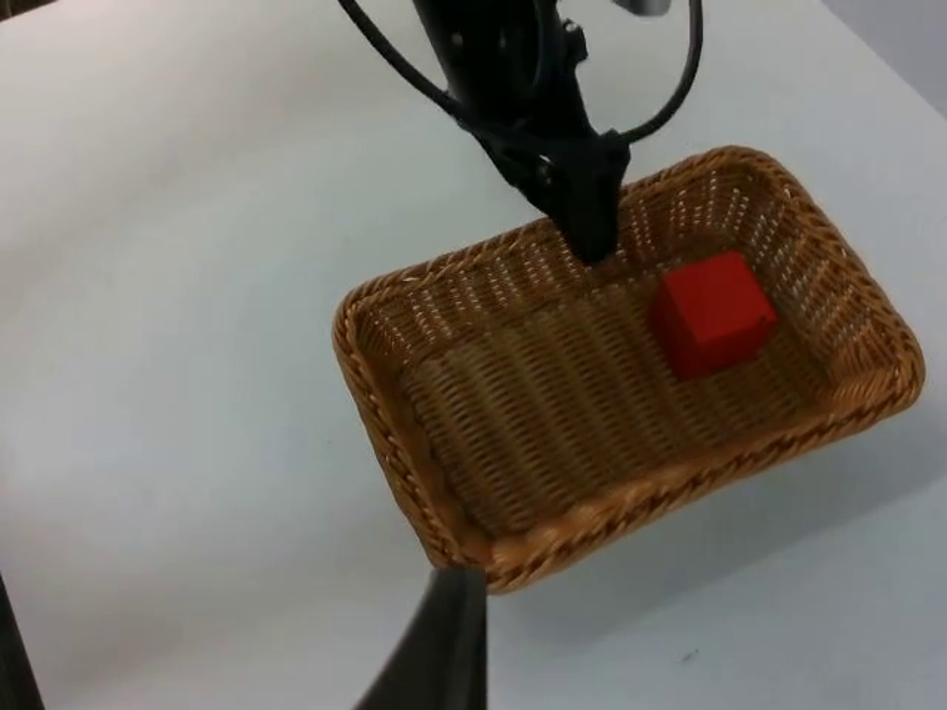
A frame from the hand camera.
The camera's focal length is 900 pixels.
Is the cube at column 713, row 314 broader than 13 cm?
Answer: No.
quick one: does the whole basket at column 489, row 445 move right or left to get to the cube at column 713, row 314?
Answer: Right.
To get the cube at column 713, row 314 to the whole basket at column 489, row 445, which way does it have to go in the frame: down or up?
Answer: Down.
